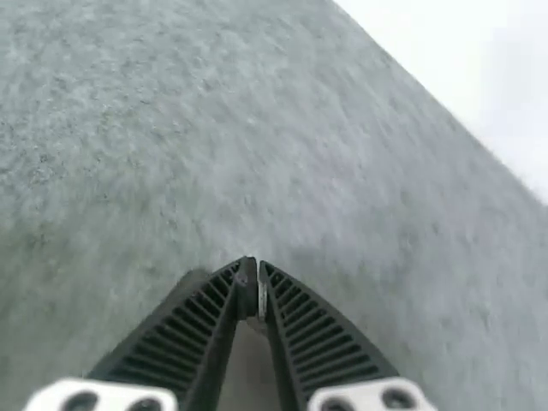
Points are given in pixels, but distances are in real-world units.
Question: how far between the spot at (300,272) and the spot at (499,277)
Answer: ~4.9in

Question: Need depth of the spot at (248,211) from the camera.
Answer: ~7.7in

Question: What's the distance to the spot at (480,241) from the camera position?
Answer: ~9.2in

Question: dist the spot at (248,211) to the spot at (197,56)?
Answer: ~3.4in

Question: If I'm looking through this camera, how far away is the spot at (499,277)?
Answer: ~9.1in

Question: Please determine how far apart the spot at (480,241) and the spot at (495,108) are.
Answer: ~3.4in

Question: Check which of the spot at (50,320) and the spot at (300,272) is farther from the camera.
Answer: The spot at (300,272)

